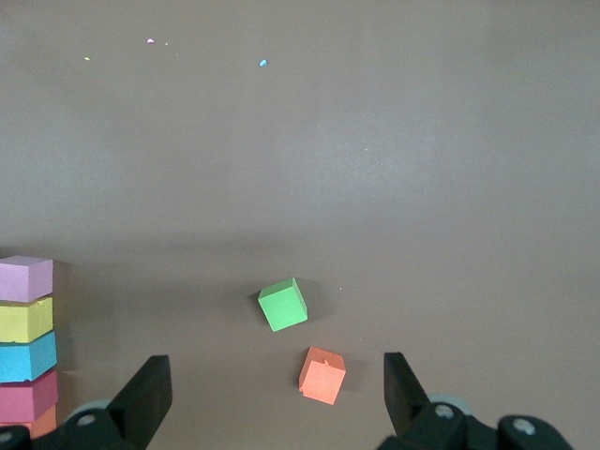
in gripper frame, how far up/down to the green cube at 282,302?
down 4.2 inches

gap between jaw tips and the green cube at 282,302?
16.3 inches

